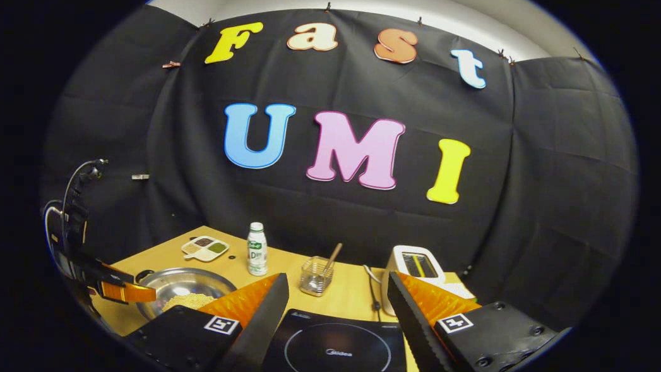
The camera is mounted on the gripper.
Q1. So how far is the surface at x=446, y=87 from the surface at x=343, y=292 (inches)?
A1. approx. 43.2 inches

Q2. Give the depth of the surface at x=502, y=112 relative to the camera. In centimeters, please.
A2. approx. 74.0 centimeters

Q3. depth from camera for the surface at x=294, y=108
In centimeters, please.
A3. approx. 84.4 centimeters

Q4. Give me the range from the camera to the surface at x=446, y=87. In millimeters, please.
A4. approx. 771 millimeters

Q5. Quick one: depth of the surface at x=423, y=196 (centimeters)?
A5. approx. 84.0 centimeters

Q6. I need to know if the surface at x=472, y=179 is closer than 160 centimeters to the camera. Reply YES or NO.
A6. YES

